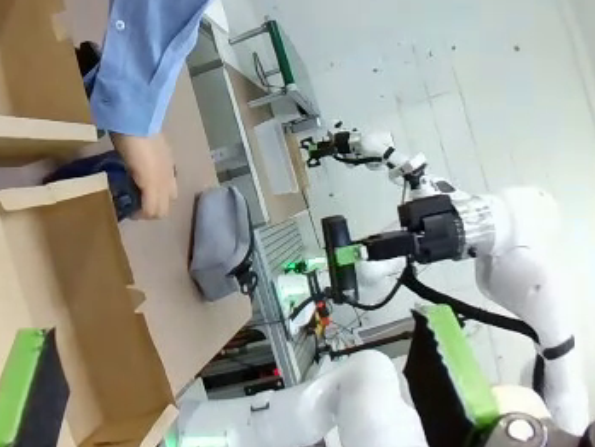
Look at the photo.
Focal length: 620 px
Operator: The point at (x=299, y=365) is how far from the point at (x=319, y=58), in m?
Robot: 1.94
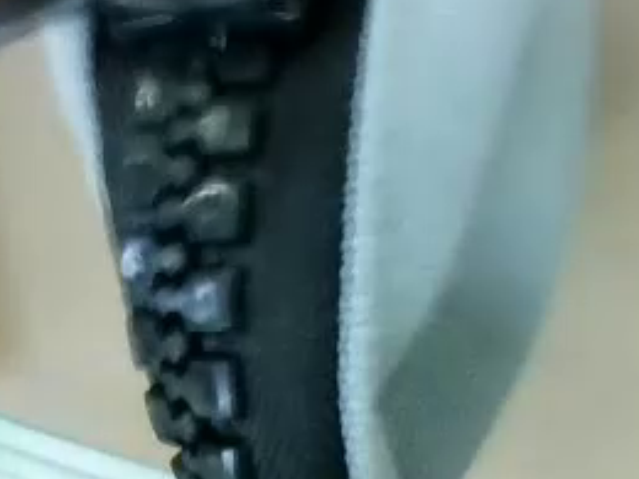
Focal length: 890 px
Operator: The point at (x=600, y=303) is how far from the point at (x=274, y=460), in m?
Robot: 0.24
